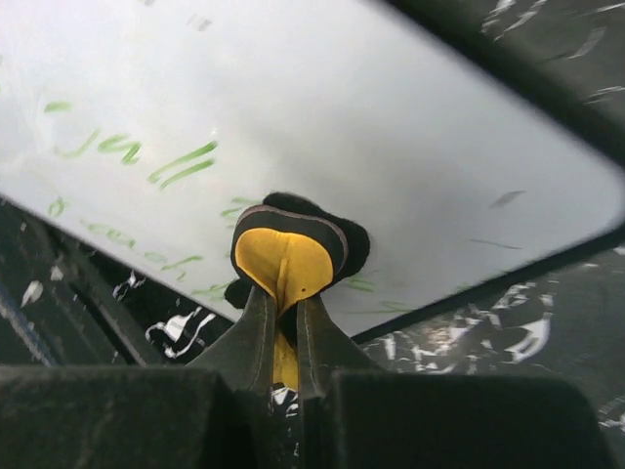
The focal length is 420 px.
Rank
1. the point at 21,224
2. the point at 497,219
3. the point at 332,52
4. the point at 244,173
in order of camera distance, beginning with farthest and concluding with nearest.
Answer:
1. the point at 21,224
2. the point at 244,173
3. the point at 497,219
4. the point at 332,52

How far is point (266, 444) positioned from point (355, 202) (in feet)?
0.244

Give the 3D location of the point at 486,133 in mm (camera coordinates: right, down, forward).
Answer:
(36, -21, 90)

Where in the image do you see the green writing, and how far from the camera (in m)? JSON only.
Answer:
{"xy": [182, 161], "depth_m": 0.136}

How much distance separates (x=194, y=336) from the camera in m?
0.280

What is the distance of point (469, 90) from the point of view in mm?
84

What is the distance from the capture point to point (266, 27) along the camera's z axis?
0.088 m

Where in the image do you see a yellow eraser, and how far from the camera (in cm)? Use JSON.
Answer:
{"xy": [287, 256], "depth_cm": 12.1}

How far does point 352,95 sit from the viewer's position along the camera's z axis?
0.094 metres

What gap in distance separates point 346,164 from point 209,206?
2.49 inches

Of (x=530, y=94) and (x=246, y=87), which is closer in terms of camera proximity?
(x=246, y=87)

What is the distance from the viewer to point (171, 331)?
0.285 meters

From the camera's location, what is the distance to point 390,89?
0.089m

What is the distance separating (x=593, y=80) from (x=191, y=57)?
0.591ft

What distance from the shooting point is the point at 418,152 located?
0.100m

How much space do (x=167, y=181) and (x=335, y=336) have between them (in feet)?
0.291

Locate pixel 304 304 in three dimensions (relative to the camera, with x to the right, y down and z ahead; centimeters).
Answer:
(-0.3, 2.0, 12.0)

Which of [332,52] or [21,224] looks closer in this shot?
[332,52]

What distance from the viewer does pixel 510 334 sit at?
8.57 inches
